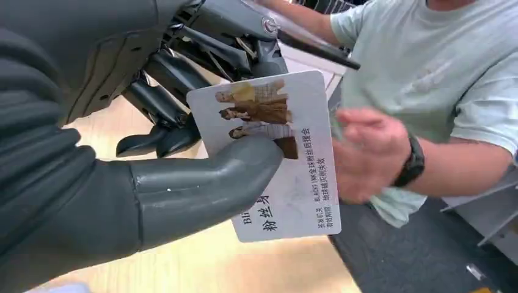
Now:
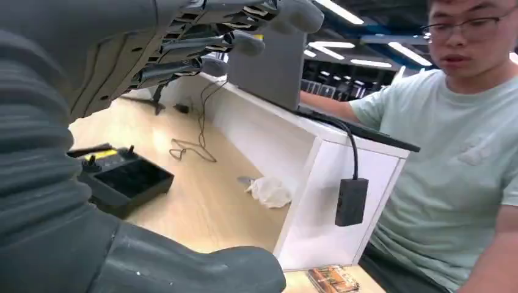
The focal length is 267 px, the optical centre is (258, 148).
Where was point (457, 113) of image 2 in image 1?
[426, 34]
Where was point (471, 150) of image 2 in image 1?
[428, 76]
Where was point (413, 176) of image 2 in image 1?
[370, 100]
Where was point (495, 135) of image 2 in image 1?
[454, 61]
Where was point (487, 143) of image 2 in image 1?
[444, 70]
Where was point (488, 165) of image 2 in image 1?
[439, 93]
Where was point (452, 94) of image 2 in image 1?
[427, 11]
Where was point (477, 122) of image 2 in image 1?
[442, 46]
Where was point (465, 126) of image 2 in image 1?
[429, 49]
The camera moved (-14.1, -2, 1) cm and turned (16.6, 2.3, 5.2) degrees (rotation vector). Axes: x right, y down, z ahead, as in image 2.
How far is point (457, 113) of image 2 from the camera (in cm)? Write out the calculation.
Match in image 1: (426, 34)
Lens distortion: small
With the camera's turn undone = (426, 34) rotated by (-16.6, -2.3, -5.2) degrees = (392, 106)
Shift in x = 392 - 457 = -65 px
Pixels from centre = 392 - 258 = 134 px
Depth = (focal length · move right - pixels from centre · move ahead) / shift = (267 · (-14.1) - 134 · 1) / (-65) = (-3764.7 - 134) / (-65) = -3898.7 / (-65) = 60.0 cm
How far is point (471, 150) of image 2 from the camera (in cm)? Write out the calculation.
Match in image 1: (428, 76)
Lens distortion: small
With the camera's turn undone = (428, 76) rotated by (-16.6, -2.3, -5.2) degrees = (403, 142)
Shift in x = 403 - 471 = -68 px
Pixels from centre = 403 - 258 = 145 px
Depth = (focal length · move right - pixels from centre · move ahead) / shift = (267 · (-14.1) - 145 · 1) / (-68) = (-3764.7 - 145) / (-68) = -3909.7 / (-68) = 57.5 cm
